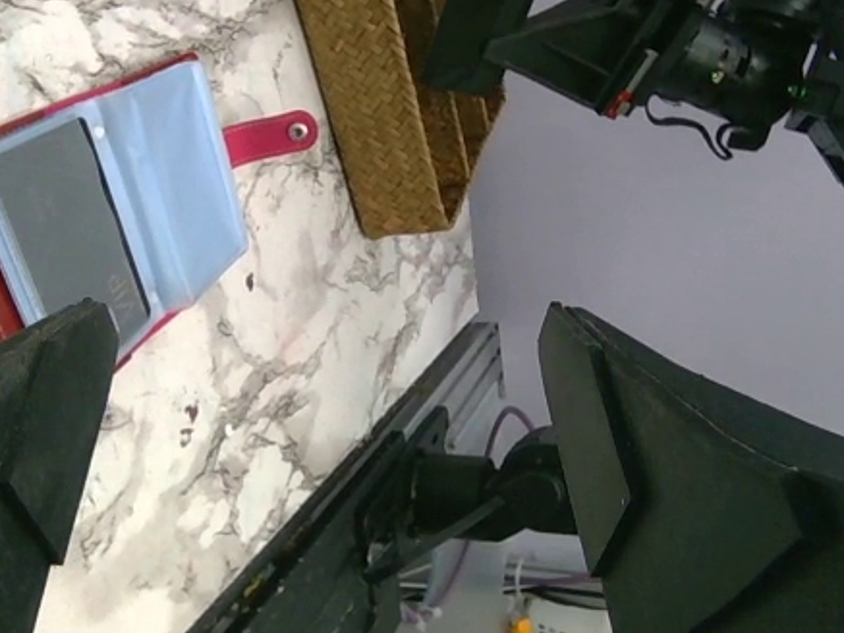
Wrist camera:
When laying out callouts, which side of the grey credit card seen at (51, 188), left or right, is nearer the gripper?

right

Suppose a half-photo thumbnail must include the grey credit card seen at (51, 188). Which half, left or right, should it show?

left

